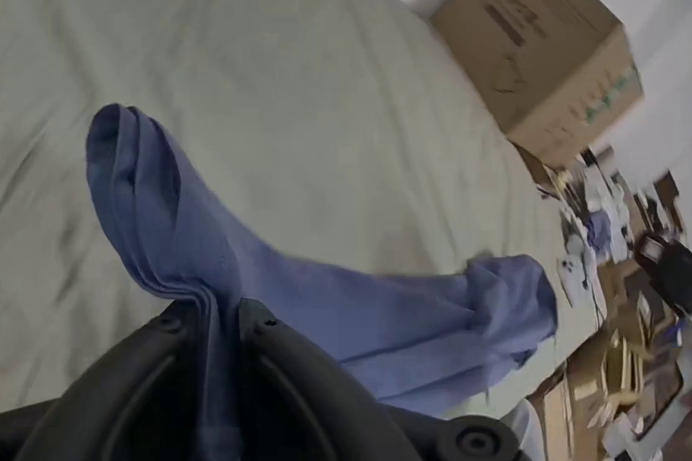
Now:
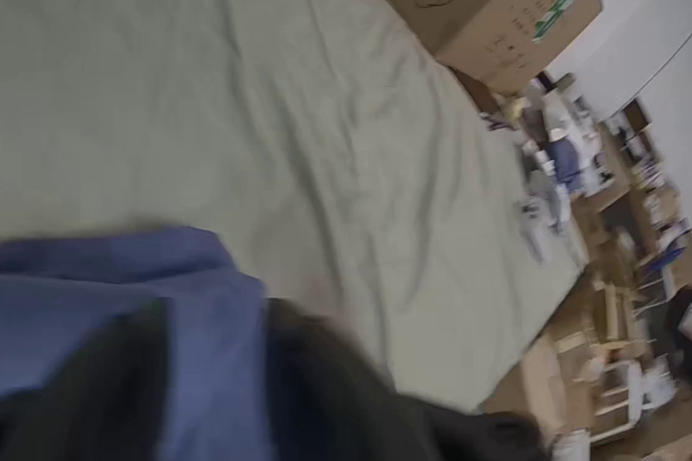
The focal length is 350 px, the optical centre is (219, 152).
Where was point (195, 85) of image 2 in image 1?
[384, 156]
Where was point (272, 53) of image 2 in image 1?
[416, 134]
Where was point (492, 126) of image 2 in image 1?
[543, 195]
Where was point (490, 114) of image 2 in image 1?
[542, 185]
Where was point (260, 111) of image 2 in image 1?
[419, 178]
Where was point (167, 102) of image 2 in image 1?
[374, 167]
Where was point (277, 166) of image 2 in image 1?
[431, 217]
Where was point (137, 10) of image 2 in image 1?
[338, 90]
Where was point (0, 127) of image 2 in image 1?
[288, 172]
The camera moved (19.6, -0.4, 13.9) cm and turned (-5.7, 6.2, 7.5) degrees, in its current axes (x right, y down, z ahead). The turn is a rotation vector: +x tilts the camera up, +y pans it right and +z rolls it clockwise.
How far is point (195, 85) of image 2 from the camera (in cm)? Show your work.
Match in image 1: (384, 156)
Lens distortion: too large to triangulate
Estimated depth ≈ 32.8 cm
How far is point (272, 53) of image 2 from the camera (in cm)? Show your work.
Match in image 1: (416, 134)
Lens distortion: too large to triangulate
Estimated depth ≈ 40.9 cm
